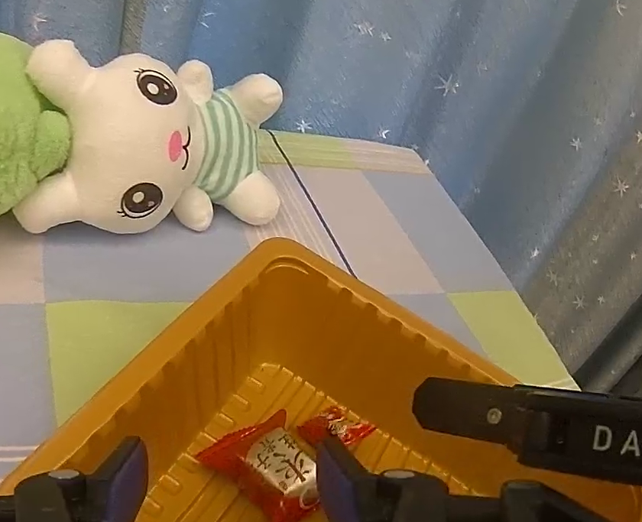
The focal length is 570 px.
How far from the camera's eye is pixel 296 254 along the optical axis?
312 millimetres

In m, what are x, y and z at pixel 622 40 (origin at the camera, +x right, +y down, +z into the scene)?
(0.415, -0.300, 0.655)

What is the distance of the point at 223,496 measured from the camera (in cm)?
25.9

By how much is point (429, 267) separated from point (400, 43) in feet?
0.90

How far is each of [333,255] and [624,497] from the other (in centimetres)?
27.1

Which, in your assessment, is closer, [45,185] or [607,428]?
[607,428]

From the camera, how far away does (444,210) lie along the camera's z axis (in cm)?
55.2

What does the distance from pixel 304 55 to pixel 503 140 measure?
376 millimetres

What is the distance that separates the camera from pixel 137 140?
1.099ft

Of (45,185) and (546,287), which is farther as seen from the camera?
(546,287)

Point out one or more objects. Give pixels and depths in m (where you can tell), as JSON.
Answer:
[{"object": "small red sweet", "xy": [345, 427]}, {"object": "golden plastic tray", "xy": [326, 314], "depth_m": 0.313}, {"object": "red-and-white sweet", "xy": [281, 469], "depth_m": 0.248}]

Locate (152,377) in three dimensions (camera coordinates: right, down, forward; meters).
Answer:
(-0.069, 0.048, 0.226)

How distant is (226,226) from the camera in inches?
16.77

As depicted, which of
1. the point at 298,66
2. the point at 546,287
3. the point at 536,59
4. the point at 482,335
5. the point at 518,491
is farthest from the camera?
the point at 546,287

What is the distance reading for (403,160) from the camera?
1.990ft

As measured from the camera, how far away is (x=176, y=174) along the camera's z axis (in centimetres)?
36.3

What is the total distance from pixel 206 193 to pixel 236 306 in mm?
153

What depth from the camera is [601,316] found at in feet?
3.88
